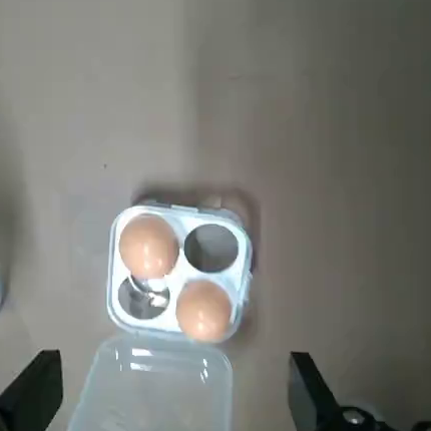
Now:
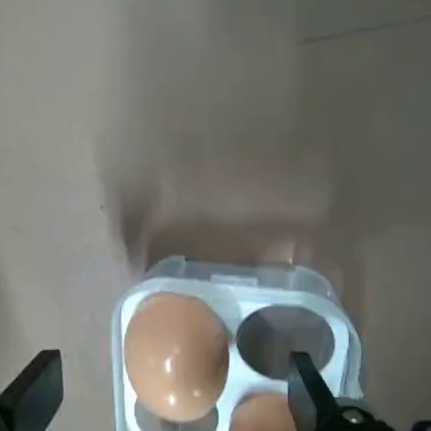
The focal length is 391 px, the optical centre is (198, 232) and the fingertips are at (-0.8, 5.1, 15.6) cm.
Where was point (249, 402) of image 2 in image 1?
[189, 288]
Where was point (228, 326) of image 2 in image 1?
[179, 236]
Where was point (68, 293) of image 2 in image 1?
[77, 219]
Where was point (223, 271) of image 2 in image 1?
[178, 206]
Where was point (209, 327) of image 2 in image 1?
[168, 232]
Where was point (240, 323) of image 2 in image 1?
[186, 235]
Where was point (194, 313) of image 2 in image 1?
[160, 224]
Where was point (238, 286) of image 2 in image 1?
[186, 212]
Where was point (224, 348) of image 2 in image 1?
[176, 245]
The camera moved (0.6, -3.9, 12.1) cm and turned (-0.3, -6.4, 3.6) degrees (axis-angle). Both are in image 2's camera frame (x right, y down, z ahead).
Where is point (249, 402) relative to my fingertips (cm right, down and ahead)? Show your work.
Match in image 1: (189, 288)
Lens distortion: small
Without the rotation = (189, 288) rotated by (0.3, 6.4, -3.6) degrees = (236, 285)
Disparity in y = 285 − 402 = -117 px
Pixels from centre = 285 − 232 = 53 px
Depth = (focal length × move down − pixels from centre × move ahead) / disparity = (391 × (-3.9) − 53 × 12.1) / (-117) = (-1524.9 − 641.3) / (-117) = -2166.2 / (-117) = 18.5 cm
Right of the camera = (x − centre x) × depth / focal length = (249 − 198) × 18.5 / 391 = 2.4 cm
Down from the camera = (y − centre y) × depth / focal length = (402 − 232) × 18.5 / 391 = 8.0 cm
From the fingertips = (right, down, depth) − fingertips = (2.4, 8.0, 18.5) − (-0.8, 5.1, 15.6) = (3.2, 2.9, 2.9) cm
Between the fingers? no
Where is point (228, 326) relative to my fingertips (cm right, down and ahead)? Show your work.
Match in image 1: (179, 236)
Lens distortion: small
Without the rotation = (179, 236) rotated by (0.3, 6.4, -3.6) degrees = (223, 234)
Disparity in y = 234 − 326 = -92 px
Pixels from centre = 234 − 232 = 2 px
Depth = (focal length × move down − pixels from centre × move ahead) / disparity = (391 × (-3.9) − 2 × 12.1) / (-92) = (-1524.9 − 24.2) / (-92) = -1549.1 / (-92) = 16.8 cm
Right of the camera = (x − centre x) × depth / focal length = (228 − 198) × 16.8 / 391 = 1.3 cm
Down from the camera = (y − centre y) × depth / focal length = (326 − 232) × 16.8 / 391 = 4.0 cm
From the fingertips = (right, down, depth) − fingertips = (1.3, 4.0, 16.8) − (-0.8, 5.1, 15.6) = (2.1, -1.1, 1.2) cm
Between the fingers? maybe
